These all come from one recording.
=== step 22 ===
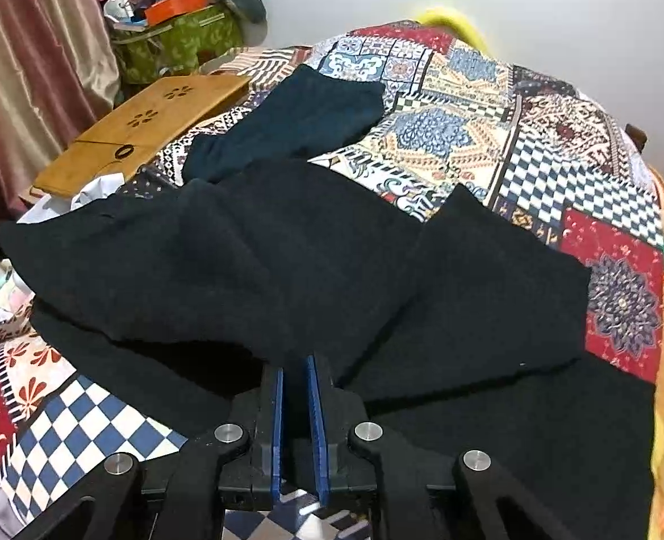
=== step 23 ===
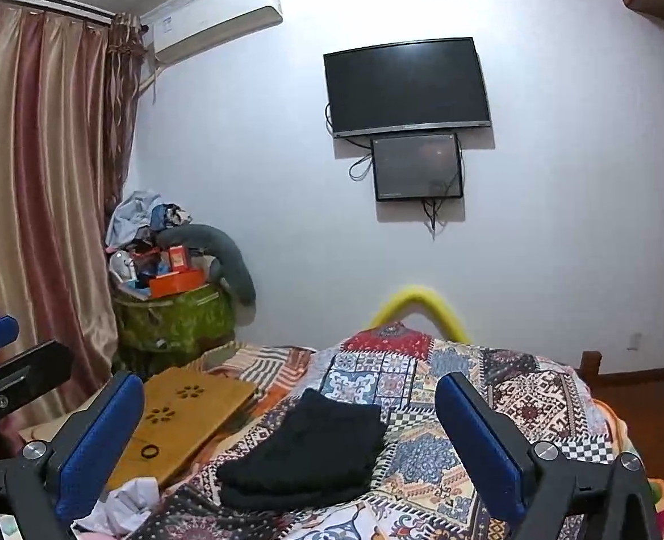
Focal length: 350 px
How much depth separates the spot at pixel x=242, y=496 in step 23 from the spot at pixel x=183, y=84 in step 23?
1318 mm.
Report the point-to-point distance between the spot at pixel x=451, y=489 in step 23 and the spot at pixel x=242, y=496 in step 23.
335 mm.
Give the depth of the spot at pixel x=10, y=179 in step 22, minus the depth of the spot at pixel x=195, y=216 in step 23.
-922 mm.
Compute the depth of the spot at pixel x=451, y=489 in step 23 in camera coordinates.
431 mm.
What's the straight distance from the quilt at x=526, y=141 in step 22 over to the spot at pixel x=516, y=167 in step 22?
57 mm.
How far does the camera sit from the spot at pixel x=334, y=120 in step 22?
475 mm.
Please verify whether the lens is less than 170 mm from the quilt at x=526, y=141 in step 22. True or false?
False.
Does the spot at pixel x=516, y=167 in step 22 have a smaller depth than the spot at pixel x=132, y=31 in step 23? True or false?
True.
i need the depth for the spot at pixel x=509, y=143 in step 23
1381 mm.
